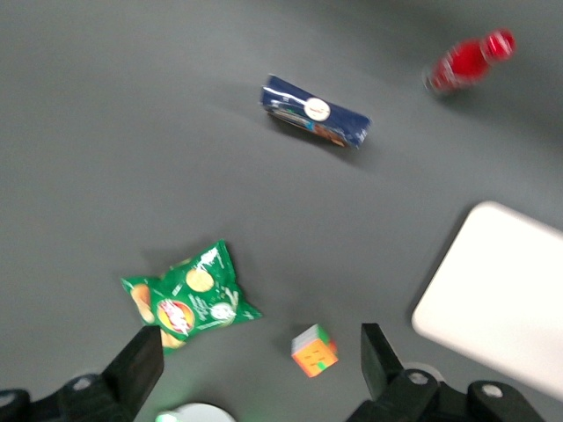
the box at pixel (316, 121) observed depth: 47.0 cm
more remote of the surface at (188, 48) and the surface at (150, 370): the surface at (188, 48)
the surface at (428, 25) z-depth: 50.2 cm
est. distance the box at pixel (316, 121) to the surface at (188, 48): 23.1 cm
